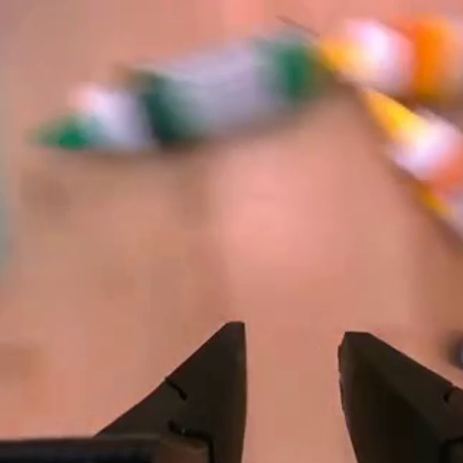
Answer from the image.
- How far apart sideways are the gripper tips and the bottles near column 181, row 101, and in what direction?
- Left: 41mm.
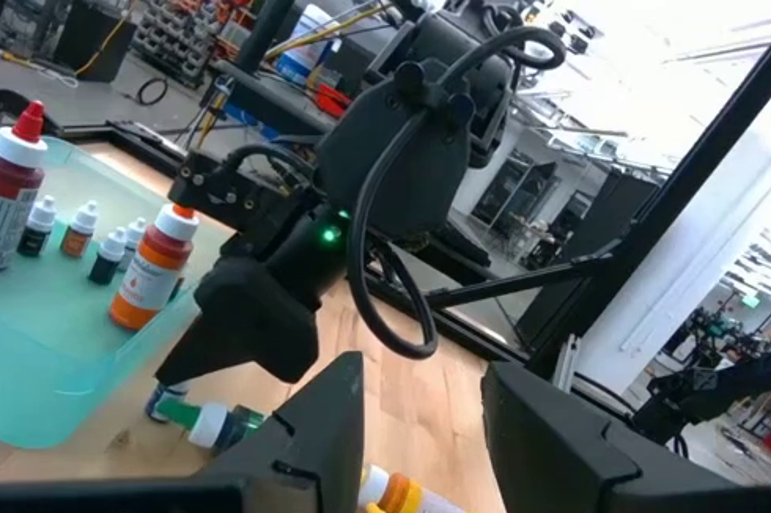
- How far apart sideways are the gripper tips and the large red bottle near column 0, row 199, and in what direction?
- Left: 271mm.
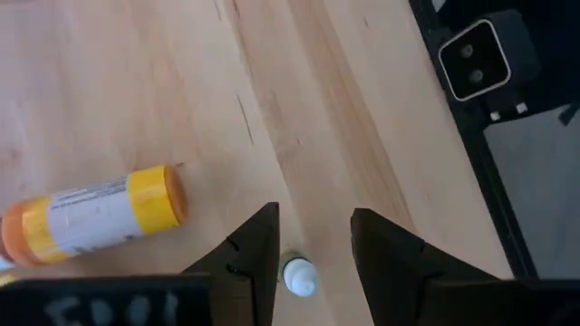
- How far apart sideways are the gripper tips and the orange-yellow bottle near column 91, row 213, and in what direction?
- Left: 105mm.
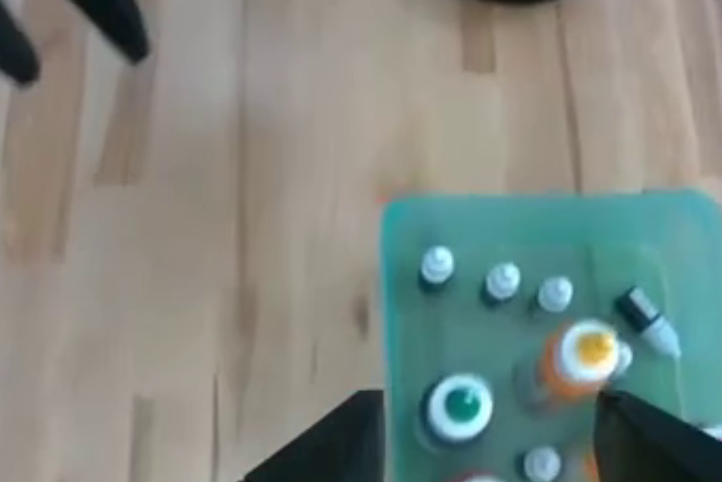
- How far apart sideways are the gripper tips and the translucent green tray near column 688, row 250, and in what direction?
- Right: 145mm.
